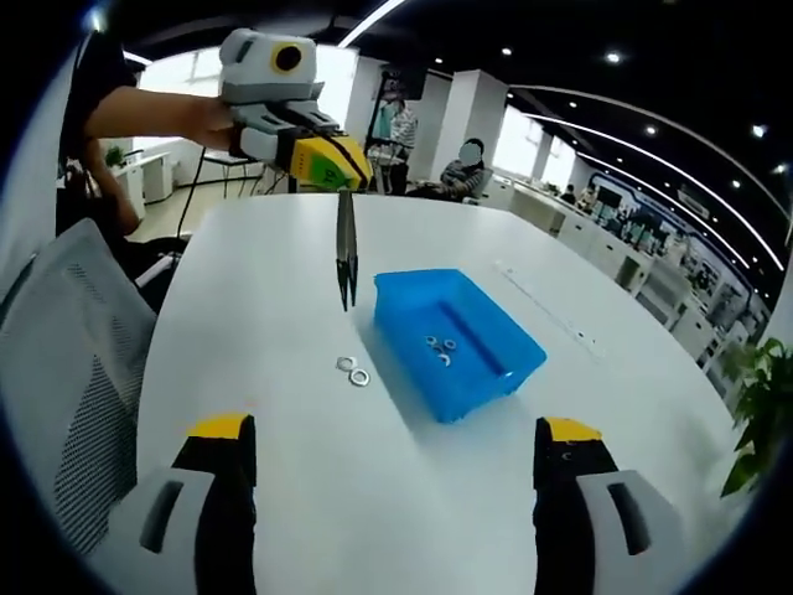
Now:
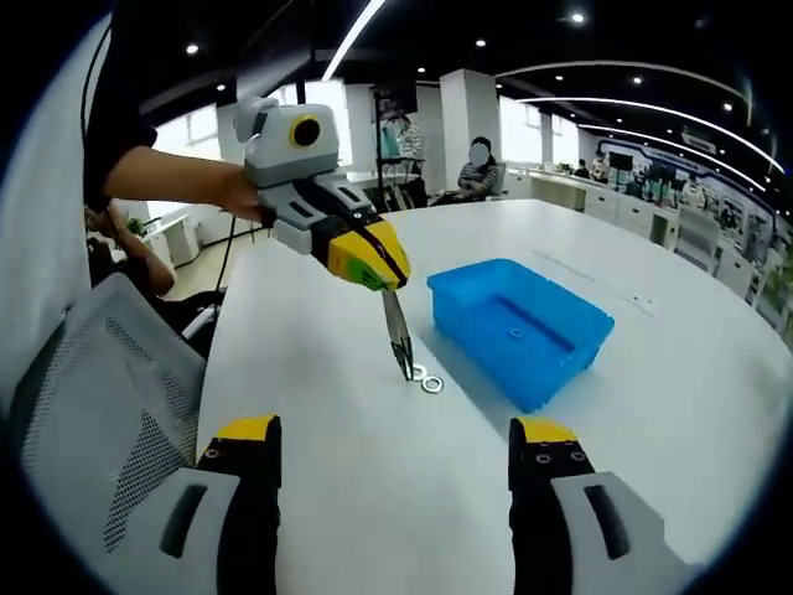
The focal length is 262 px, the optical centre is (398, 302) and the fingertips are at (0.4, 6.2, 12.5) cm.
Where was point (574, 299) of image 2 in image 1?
[513, 325]
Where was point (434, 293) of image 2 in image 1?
[379, 291]
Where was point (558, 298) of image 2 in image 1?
[498, 320]
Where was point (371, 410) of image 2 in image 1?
[300, 391]
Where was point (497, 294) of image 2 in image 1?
[443, 302]
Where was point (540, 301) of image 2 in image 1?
[481, 320]
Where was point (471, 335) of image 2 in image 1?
[406, 338]
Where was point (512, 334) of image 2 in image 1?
[446, 344]
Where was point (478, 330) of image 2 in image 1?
[415, 334]
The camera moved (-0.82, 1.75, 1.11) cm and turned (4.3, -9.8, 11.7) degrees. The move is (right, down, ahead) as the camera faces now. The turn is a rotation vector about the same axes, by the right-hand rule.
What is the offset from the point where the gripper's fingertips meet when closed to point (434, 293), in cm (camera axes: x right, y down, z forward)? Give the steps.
Same point in image 1: (379, 291)
Lens distortion: small
With the camera's turn undone = (379, 291) rotated by (-4.3, 9.8, -11.7) degrees = (424, 310)
Disparity in y = 310 − 293 = 17 px
Pixels from centre = 310 − 302 = 8 px
Depth = (focal length × move down − pixels from centre × move ahead) / disparity = (262 × 1.75 − 8 × 1.11) / 17 = (458.5 − 8.88) / 17 = 449.62 / 17 = 26.4 cm
Right of the camera = (x − centre x) × depth / focal length = (434 − 398) × 26.4 / 262 = 3.6 cm
Down from the camera = (y − centre y) × depth / focal length = (293 − 302) × 26.4 / 262 = -0.9 cm
Offset = (right, down, depth) − fingertips = (3.6, -0.9, 26.4) − (0.4, 6.2, 12.5) = (3.2, -7.1, 13.9) cm
Between the fingers? no
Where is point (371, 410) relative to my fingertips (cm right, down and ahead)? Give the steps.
Same point in image 1: (300, 391)
Lens distortion: too large to triangulate
Depth by eye ≈ 19.5 cm
Right of the camera ≈ -2.2 cm
Down from the camera ≈ 8.6 cm
Offset = (right, down, depth) − fingertips = (-2.2, 8.6, 19.5) − (0.4, 6.2, 12.5) = (-2.6, 2.4, 7.0) cm
Between the fingers? no
